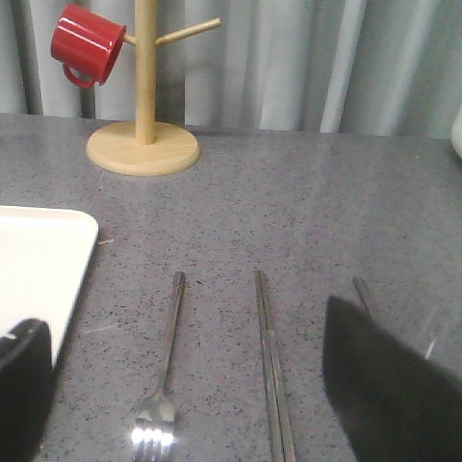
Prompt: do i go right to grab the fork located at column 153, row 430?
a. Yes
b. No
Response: b. No

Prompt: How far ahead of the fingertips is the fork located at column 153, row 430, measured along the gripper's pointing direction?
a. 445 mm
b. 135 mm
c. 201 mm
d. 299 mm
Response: b. 135 mm

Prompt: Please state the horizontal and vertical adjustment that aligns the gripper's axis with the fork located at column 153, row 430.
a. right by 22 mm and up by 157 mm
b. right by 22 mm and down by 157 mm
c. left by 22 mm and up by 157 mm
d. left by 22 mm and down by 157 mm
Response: d. left by 22 mm and down by 157 mm

